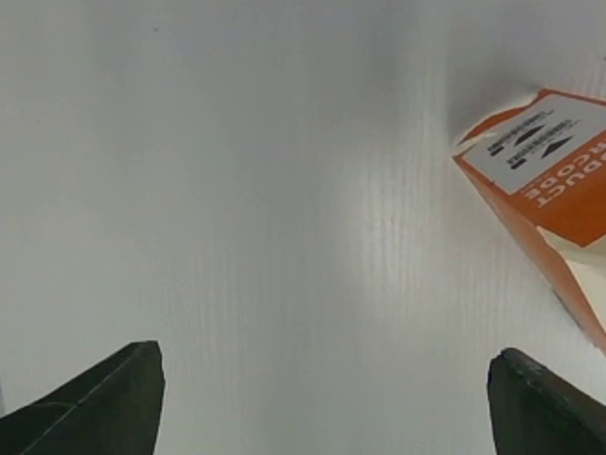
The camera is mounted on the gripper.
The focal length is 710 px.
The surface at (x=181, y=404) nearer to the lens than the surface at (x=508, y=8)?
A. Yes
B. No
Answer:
B
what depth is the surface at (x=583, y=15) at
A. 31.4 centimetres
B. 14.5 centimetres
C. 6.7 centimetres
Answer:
A
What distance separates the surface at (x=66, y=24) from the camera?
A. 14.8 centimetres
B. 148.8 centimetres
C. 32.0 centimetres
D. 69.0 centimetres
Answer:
C
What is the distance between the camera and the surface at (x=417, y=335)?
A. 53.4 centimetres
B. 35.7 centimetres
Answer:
B
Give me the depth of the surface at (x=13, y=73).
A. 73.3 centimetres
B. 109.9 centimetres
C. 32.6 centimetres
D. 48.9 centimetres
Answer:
C
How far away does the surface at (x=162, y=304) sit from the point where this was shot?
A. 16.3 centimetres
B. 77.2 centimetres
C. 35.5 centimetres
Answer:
C
